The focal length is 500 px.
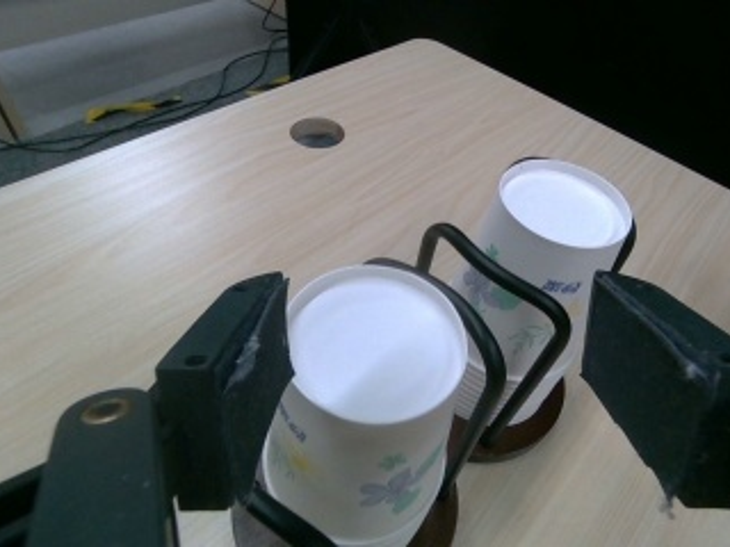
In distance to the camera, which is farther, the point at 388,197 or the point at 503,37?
the point at 503,37

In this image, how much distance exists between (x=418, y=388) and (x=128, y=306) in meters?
0.240

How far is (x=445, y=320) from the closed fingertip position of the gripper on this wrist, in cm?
3.8

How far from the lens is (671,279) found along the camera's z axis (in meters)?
0.365

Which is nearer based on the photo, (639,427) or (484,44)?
(639,427)

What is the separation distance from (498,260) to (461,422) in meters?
0.103

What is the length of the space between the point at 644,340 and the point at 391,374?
0.073 metres

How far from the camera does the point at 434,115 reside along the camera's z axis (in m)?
0.490

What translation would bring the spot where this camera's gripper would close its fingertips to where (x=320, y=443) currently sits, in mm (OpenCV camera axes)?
(-28, 39, 24)

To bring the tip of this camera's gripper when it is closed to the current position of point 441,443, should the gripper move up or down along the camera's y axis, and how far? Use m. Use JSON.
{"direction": "down", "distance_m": 0.046}

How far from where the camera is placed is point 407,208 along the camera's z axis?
0.391 m

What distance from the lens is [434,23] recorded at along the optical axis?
3.859ft

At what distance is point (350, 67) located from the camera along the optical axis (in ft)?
1.776

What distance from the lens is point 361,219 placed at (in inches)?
14.91

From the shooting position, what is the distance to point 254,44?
1927mm

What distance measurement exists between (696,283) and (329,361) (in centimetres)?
35.1

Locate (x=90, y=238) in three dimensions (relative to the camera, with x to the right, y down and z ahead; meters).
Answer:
(-0.188, -0.024, 0.347)

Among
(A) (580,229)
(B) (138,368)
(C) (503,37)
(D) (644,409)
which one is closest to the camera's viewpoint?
(D) (644,409)

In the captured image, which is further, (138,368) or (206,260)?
(206,260)

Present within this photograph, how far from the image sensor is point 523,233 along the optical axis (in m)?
0.181

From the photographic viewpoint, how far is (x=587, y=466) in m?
0.265

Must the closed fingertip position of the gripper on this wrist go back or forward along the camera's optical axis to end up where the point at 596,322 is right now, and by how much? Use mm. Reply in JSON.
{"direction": "back", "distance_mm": 20}

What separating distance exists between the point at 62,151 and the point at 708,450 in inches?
66.09

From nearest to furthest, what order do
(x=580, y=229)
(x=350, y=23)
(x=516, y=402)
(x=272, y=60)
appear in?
(x=580, y=229), (x=516, y=402), (x=350, y=23), (x=272, y=60)

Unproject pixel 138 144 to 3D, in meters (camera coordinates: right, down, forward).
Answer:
(-0.188, -0.107, 0.420)

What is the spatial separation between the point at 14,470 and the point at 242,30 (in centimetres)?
199.2

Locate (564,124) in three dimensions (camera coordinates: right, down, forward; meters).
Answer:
(0.207, -0.155, 0.501)
